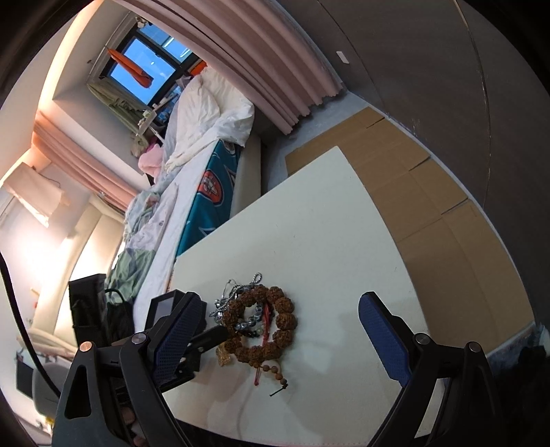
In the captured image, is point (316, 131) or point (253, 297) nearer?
point (253, 297)

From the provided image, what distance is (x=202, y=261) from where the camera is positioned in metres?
0.393

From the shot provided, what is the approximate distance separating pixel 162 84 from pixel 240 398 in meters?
3.084

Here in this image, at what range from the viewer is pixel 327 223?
9.36 inches

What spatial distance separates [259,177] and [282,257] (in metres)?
1.001

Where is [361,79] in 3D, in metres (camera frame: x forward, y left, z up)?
(0.882, -0.474, 0.887)

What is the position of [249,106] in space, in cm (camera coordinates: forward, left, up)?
(117.6, 18.2, 84.5)

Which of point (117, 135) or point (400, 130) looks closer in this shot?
point (400, 130)

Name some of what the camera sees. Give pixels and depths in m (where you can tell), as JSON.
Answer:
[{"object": "table", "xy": [309, 224], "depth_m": 0.258}, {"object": "brown bead bracelet", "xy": [261, 327]}]

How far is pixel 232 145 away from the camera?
3.629 feet

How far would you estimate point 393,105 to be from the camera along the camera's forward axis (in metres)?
0.752

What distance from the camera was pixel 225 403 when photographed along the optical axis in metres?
0.189

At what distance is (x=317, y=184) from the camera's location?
0.286m

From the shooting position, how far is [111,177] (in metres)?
1.724

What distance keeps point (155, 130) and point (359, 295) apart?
2.243m

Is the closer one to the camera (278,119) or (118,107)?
(278,119)

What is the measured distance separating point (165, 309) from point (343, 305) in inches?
12.24

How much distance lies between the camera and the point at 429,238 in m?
0.530
